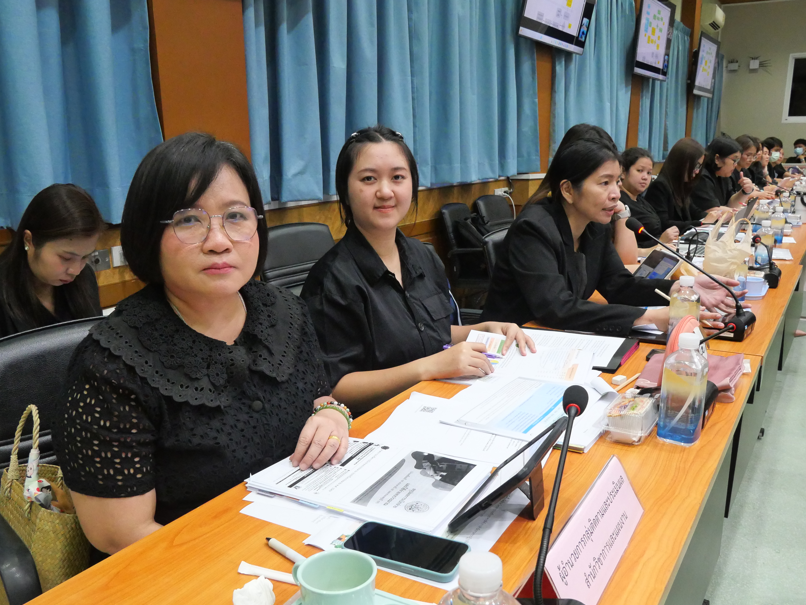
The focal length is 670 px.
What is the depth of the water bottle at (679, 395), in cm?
114.7
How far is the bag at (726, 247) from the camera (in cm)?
248.6
